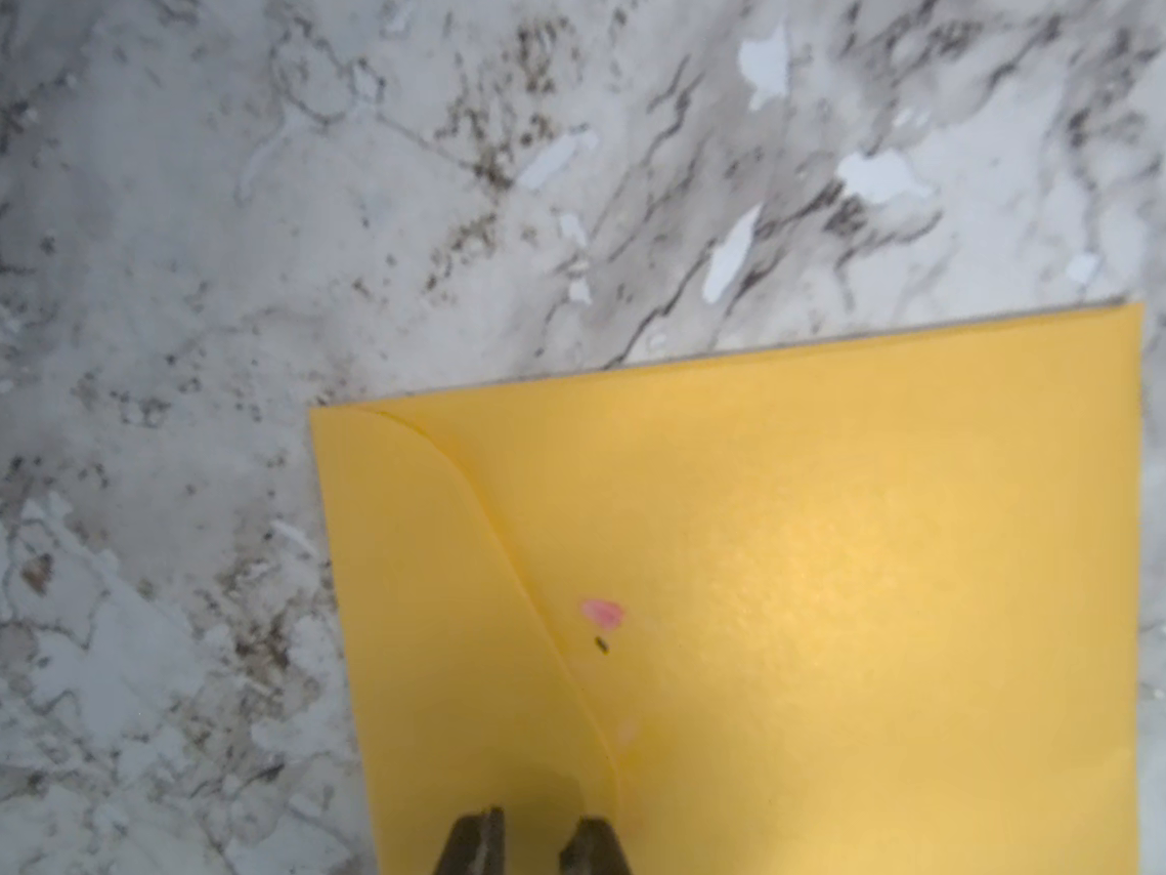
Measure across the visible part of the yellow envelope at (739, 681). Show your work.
Physical size ≈ 10.7 cm
Opposite edges: (350, 682), (1135, 681)
Size in the image = √((1135 - 350)² + (682 - 681)²) = 785 px
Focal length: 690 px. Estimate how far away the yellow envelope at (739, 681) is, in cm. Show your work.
Depth = focal length · physical size / size in the image = 690 · 10.7 / 785 = 9.4 cm
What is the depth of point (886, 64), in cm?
8.5
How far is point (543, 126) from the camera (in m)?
0.087
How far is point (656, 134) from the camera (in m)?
0.087
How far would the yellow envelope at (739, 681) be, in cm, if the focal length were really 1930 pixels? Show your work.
Depth = focal length · physical size / size in the image = 1930 · 10.7 / 785 = 26.3 cm
